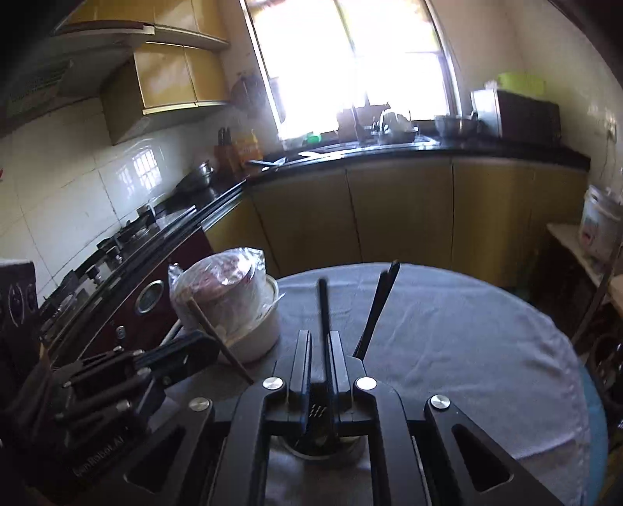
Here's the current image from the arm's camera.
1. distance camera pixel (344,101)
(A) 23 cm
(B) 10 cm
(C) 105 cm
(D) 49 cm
C
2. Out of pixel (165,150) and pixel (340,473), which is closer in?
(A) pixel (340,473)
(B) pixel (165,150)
A
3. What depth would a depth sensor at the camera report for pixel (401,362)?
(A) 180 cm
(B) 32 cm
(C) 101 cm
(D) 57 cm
B
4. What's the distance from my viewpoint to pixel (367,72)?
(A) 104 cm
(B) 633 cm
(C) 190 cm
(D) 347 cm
A
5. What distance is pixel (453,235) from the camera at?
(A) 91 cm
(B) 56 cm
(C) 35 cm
A
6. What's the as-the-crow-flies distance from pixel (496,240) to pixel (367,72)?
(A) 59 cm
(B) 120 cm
B
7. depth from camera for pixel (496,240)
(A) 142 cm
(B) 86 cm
B
